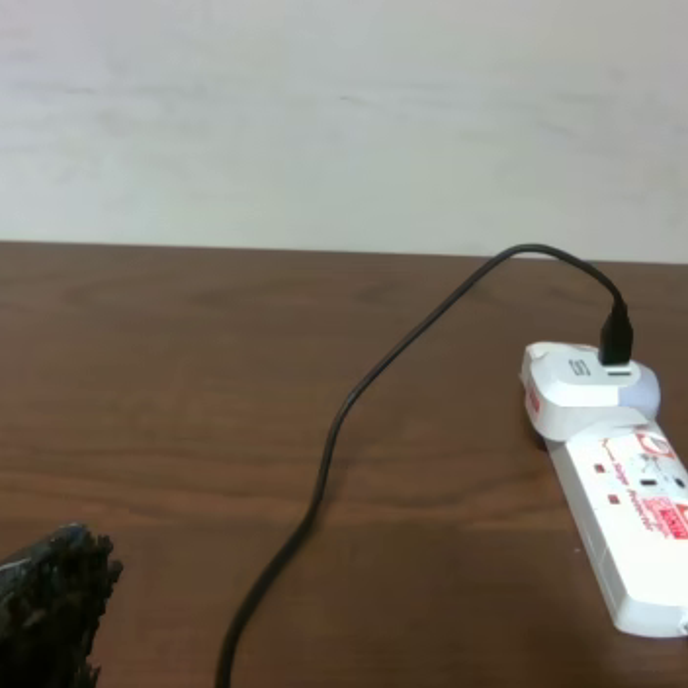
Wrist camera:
Query: Project the fingertip-to-strip vector onto the approach axis: how long is it? A rough figure will do.
Result: 7 in
Query: Does aligning the hand with the strip involve moving right?
Result: yes
